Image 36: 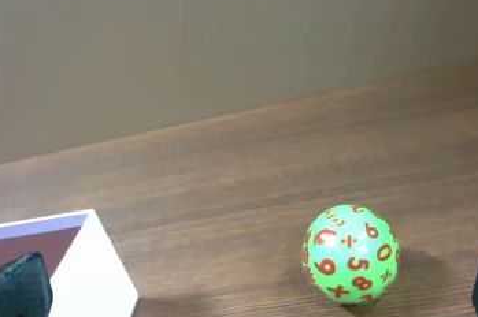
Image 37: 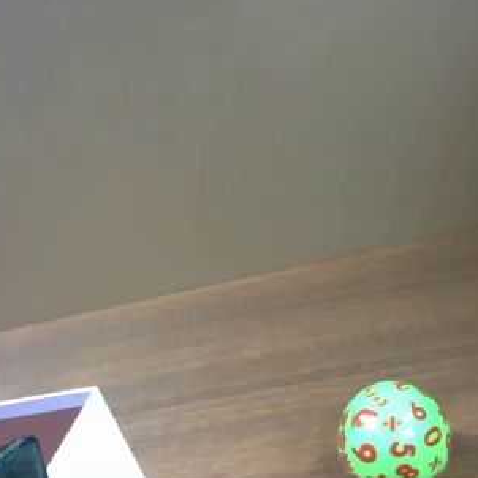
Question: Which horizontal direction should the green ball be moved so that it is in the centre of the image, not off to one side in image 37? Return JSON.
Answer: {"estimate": "left"}

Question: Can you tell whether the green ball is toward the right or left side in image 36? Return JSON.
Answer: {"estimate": "right"}

